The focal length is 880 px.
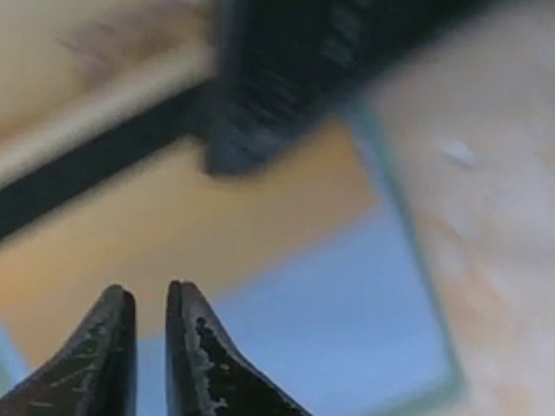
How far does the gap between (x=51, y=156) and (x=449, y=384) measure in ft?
0.37

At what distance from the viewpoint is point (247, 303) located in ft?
0.68

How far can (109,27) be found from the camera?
18.9cm

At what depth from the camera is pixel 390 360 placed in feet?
0.71

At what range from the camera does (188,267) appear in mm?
201

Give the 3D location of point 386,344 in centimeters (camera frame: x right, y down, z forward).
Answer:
(2.6, 3.3, 21.7)

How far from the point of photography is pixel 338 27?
0.16m

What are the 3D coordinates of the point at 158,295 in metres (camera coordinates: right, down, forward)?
(-0.028, 0.020, 0.201)

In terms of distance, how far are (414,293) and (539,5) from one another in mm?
75

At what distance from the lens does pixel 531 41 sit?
216 mm

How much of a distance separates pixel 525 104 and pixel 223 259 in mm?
82

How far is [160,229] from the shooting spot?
19.8cm

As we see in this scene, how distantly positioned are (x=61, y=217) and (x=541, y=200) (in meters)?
0.12

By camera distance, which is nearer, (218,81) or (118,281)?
(218,81)

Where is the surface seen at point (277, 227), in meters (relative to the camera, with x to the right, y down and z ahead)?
(-0.001, 0.004, 0.205)

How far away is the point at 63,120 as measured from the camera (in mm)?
189

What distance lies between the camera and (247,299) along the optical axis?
206 mm

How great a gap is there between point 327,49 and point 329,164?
0.05m

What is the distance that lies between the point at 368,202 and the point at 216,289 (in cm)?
4.1
